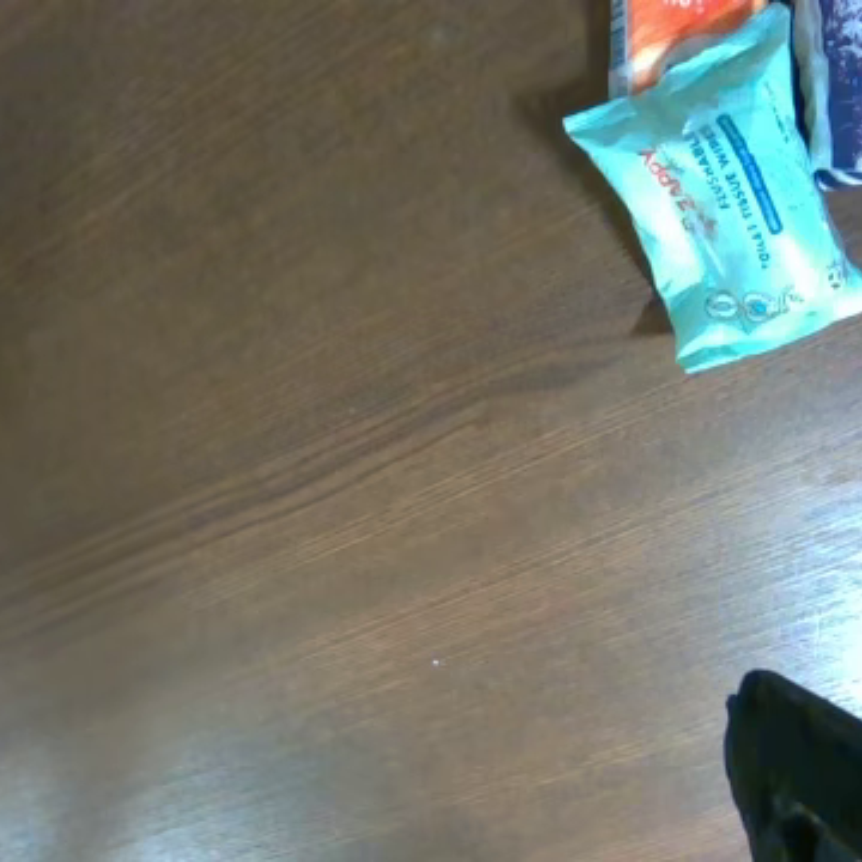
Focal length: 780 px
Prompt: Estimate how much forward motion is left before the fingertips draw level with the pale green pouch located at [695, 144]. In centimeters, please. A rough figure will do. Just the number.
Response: 23

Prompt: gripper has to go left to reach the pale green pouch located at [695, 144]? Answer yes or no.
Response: no

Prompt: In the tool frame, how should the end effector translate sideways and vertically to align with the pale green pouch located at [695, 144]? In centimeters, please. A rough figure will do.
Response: 13 right, 5 up

